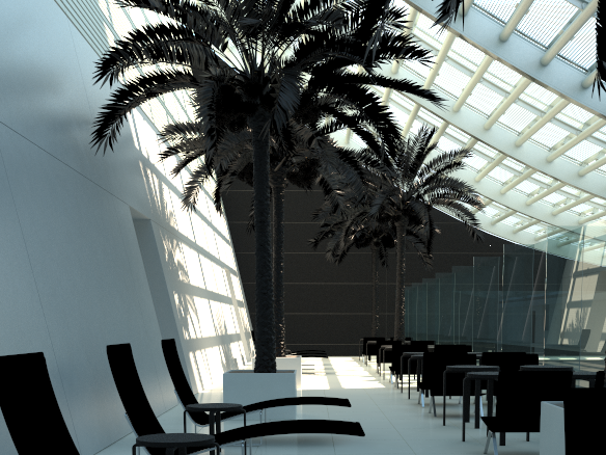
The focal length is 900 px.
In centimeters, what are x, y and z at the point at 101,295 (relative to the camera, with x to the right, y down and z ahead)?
(-248, 84, 1134)

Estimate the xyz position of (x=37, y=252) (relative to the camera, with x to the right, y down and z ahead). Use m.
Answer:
(-2.57, 0.26, 9.11)

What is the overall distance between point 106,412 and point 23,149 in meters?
2.85

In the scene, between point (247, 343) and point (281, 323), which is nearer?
point (281, 323)

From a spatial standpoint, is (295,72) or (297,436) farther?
(295,72)

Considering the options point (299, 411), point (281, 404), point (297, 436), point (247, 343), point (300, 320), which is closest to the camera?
point (281, 404)

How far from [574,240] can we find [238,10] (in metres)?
5.34

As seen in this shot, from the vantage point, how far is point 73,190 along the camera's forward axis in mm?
11416

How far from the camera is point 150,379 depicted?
13.0 metres

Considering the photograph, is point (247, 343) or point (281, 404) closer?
point (281, 404)

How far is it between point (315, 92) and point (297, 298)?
24.9m

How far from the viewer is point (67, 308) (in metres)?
9.63

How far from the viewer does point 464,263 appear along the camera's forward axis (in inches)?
1486

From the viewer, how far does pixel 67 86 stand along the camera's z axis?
1283 cm

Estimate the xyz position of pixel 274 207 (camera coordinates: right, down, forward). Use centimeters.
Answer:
(-57, -38, 1907)

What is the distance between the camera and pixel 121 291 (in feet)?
41.6

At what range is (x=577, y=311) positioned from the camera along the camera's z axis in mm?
12426

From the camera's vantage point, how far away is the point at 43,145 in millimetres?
10545

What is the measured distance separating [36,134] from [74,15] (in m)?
4.87

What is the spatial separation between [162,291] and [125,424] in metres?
6.37

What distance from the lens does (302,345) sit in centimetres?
3745

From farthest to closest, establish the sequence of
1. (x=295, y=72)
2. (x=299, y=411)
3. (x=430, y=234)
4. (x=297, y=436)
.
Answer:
(x=430, y=234), (x=299, y=411), (x=295, y=72), (x=297, y=436)

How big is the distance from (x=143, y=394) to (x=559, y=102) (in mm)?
15390
